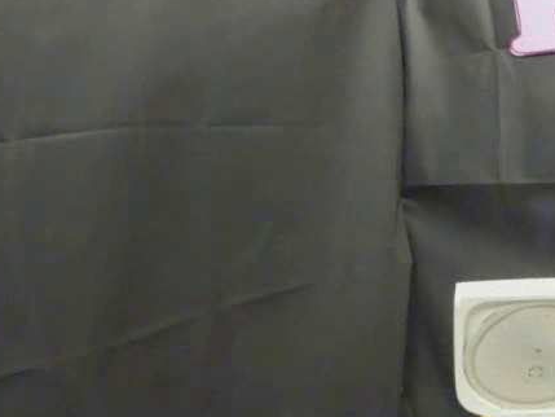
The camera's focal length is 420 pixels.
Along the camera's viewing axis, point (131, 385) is 0.699 meters out.
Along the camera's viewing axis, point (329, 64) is 1.040 meters out.
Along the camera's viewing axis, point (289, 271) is 0.945 meters out.
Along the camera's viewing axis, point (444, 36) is 1.073 meters out.
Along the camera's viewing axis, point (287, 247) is 0.947 meters out.
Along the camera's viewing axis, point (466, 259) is 1.005 meters out.
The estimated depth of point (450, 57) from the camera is 1.052 meters.
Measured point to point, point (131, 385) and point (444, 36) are 1.284 meters apart.
